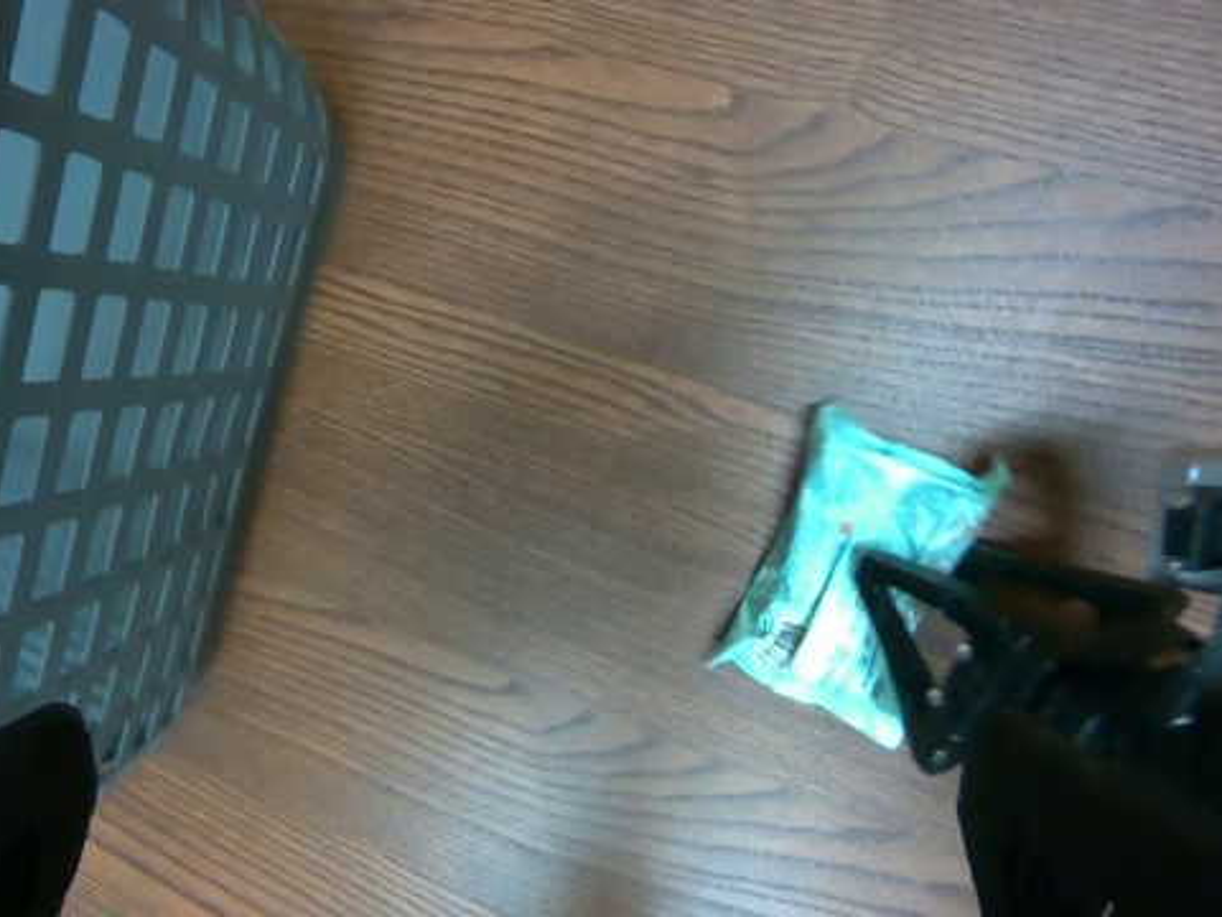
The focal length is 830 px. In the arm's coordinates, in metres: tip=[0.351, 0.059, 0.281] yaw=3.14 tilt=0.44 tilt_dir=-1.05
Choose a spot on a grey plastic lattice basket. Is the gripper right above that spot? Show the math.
Grey plastic lattice basket: pixel (59, 164)
Where the gripper would land: (653, 487)
Offset right in the picture ≈ -0.137 m
Offset up in the picture ≈ 0.098 m
Picture right, in the arm's axes = (cos(yaw), sin(yaw)) = (cos(3.14), sin(3.14)) = (-1.000, 0.002)
Picture up, in the arm's axes = (-sin(yaw), cos(yaw)) = (-0.002, -1.000)
Move = offset right × picture right + offset up × picture up = -0.137 × (-1.000, 0.002) + 0.098 × (-0.002, -1.000) = (0.137, -0.098) m
Target = tip + move = (0.351, 0.059) + (0.137, -0.098) = (0.488, -0.039) m
Length of the move = √(0.137² + (-0.098)²) = 0.168 m
Lined up (within 0.02 m)? 0.168 ≥ 0.02, so no
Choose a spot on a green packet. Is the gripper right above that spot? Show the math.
Green packet: pixel (892, 500)
Where the gripper would land: (653, 487)
Offset right in the picture ≈ 0.099 m
Offset up in the picture ≈ -0.001 m
Picture right, in the arm's axes = (cos(yaw), sin(yaw)) = (cos(3.14), sin(3.14)) = (-1.000, 0.002)
Picture up, in the arm's axes = (-sin(yaw), cos(yaw)) = (-0.002, -1.000)
Move = offset right × picture right + offset up × picture up = 0.099 × (-1.000, 0.002) + (-0.001) × (-0.002, -1.000) = (-0.099, 0.001) m
Target = tip + move = (0.351, 0.059) + (-0.099, 0.001) = (0.252, 0.060) m
Length of the move = √((-0.099)² + 0.001²) = 0.099 m
Lined up (within 0.02 m)? 0.099 ≥ 0.02, so no
